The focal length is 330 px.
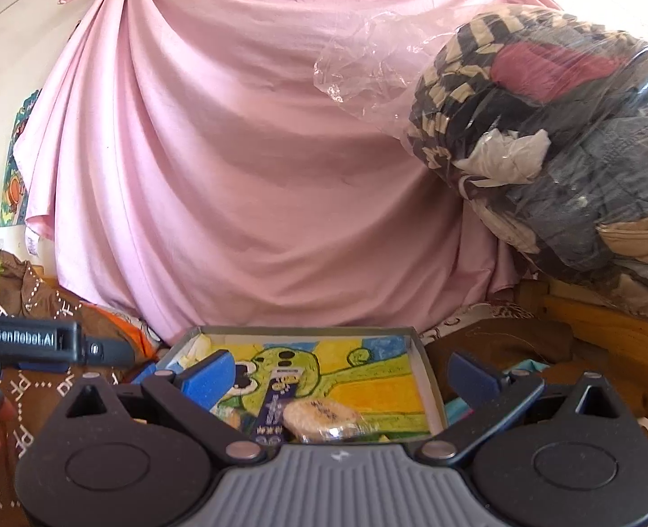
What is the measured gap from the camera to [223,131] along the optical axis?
1.727ft

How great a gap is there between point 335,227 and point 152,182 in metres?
0.336

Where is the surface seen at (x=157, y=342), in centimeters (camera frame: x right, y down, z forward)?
(-27.6, 12.7, 49.0)

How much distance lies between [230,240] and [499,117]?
0.423 metres

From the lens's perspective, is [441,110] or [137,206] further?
[137,206]

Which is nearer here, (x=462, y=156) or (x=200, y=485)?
(x=200, y=485)

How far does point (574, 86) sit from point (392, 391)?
412 millimetres

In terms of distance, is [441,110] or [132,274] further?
[132,274]

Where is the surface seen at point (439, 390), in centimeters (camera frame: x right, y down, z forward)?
(11.8, 13.2, 31.3)

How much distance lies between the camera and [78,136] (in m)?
0.504

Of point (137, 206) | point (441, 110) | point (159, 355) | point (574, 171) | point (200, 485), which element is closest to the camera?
point (200, 485)

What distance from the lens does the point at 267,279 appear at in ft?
1.691

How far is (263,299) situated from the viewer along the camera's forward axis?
50.4cm

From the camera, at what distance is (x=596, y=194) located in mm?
240

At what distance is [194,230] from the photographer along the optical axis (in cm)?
52.2

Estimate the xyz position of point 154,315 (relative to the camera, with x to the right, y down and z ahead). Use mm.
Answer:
(-280, 84, 495)

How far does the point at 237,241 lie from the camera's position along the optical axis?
0.523 meters

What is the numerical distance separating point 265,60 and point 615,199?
594 millimetres

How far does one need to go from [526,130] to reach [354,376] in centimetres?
36.4

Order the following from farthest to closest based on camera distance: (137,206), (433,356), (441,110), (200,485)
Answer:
1. (137,206)
2. (433,356)
3. (441,110)
4. (200,485)

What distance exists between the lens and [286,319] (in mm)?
515

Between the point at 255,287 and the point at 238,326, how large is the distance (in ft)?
0.235

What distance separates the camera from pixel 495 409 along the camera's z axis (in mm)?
65
